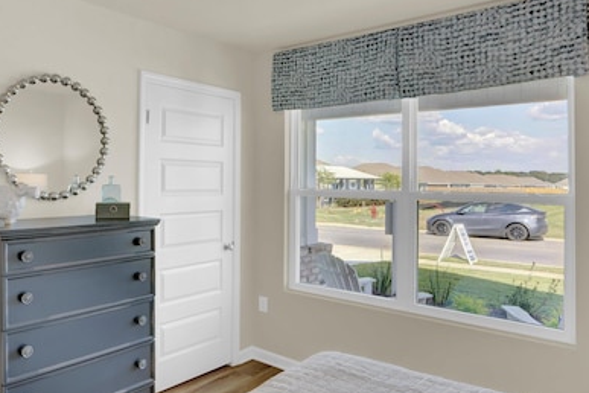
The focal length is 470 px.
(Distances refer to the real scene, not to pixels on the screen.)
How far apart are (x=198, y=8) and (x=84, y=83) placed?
80 cm

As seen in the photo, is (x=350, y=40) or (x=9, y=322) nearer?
(x=9, y=322)

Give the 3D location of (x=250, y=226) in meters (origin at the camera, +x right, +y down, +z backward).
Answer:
(-0.37, 0.23, -3.78)

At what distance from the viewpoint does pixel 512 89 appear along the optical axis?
281 cm

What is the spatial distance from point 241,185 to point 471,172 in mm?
1620

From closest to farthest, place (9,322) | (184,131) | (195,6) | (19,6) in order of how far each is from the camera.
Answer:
(9,322) → (19,6) → (195,6) → (184,131)

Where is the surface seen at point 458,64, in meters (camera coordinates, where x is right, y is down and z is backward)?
(0.93, -0.77, -2.84)

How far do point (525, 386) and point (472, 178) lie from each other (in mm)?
1158

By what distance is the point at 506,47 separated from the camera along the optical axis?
106 inches

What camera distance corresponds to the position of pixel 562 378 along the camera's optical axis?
105 inches

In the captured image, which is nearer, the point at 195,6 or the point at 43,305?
the point at 43,305

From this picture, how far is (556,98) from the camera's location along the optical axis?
271 centimetres

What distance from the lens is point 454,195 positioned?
9.92 ft

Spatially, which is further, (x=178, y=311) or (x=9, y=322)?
(x=178, y=311)

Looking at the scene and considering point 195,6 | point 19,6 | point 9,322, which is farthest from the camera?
point 195,6

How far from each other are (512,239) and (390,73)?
1218 millimetres

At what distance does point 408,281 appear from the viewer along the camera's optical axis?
318 centimetres

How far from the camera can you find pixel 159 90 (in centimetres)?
299

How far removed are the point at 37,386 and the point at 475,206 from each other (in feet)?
8.29

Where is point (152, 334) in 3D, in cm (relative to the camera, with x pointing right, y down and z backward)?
(-77, 74, -249)

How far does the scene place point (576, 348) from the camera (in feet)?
8.65

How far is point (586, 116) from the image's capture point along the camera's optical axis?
257 cm

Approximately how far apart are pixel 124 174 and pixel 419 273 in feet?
6.47
